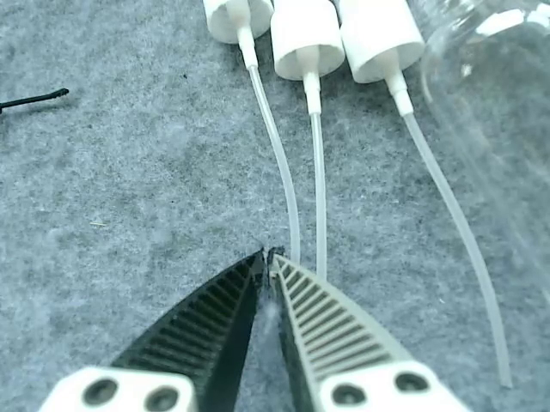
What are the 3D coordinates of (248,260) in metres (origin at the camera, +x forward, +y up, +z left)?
(0.125, -0.018, 0.008)

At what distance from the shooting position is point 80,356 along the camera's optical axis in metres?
0.148

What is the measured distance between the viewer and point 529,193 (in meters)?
0.123

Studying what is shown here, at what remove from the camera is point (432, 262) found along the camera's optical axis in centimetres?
12.7

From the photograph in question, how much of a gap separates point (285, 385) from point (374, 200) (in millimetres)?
69

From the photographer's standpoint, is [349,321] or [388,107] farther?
[388,107]

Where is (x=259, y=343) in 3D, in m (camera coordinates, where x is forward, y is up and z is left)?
(0.133, -0.048, 0.005)

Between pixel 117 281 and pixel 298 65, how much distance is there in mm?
102

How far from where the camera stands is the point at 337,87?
0.447 feet

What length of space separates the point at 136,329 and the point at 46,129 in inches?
3.45

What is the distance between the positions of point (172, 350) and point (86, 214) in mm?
86

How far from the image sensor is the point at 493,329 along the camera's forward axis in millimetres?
123

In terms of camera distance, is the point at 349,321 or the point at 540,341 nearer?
the point at 349,321

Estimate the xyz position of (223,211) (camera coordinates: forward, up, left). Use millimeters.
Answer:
(141, -2, 19)

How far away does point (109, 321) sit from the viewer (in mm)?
147

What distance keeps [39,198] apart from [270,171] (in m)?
0.094

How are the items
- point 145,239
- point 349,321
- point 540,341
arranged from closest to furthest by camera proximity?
point 349,321 → point 540,341 → point 145,239

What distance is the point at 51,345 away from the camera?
0.495 feet

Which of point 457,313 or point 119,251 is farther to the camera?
point 119,251

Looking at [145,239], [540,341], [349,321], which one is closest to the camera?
[349,321]

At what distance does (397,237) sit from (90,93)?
0.422 ft

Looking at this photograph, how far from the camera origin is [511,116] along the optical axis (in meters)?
0.125

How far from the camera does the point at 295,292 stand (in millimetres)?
107
